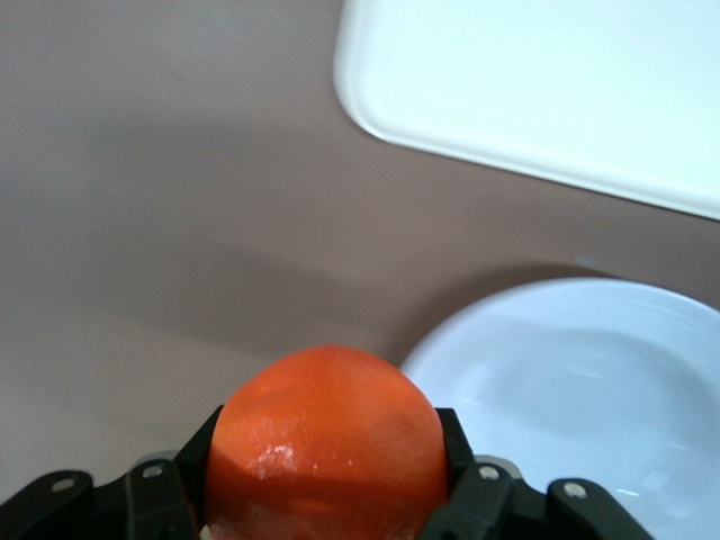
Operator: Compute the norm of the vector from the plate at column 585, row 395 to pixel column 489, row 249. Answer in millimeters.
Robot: 108 mm
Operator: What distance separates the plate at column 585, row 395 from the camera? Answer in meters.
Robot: 0.264 m
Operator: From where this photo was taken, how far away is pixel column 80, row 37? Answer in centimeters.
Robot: 26.3 cm
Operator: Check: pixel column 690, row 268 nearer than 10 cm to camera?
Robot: no
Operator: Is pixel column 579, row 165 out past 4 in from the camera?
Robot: yes
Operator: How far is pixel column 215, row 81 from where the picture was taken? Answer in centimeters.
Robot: 25.7 cm
